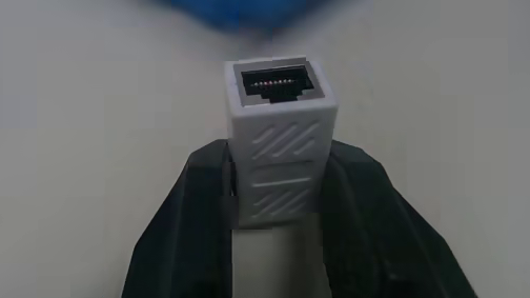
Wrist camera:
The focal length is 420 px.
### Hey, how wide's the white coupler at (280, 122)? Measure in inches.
0.8 in.

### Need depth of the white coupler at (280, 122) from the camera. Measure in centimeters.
7.8 cm.

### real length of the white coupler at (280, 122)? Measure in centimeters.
3.7 cm.

